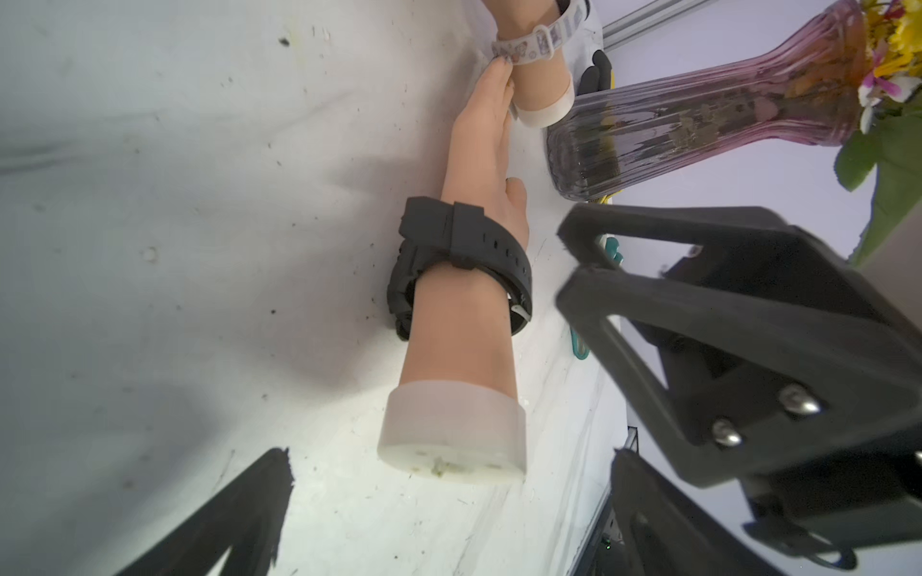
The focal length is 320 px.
After the black watch at [449, 233] and the vase at [632, 133] trade places, the vase at [632, 133] ends up on which side of where it started in the image, left or right?
left

If the vase at [632, 133] tows the black watch at [449, 233] behind it, which way is the pair heading in the image, right or left?
right

If the two were slid sideways, each keeping its distance from the camera, until they overlapped in the picture, which of the white patterned watch at [536, 46] or the black watch at [449, 233] would be partly hidden?
the white patterned watch

Suppose a cable pulls the black watch at [449, 233] and the vase at [632, 133] toward the lens at the same speed. Does the vase at [632, 133] arrive first?
no

Cutting away the image from the bottom up, is the black watch at [449, 233] gone before the white patterned watch at [536, 46]?
yes

Someone says the vase at [632, 133] is farther from the camera than the white patterned watch at [536, 46]. Are they right?
yes

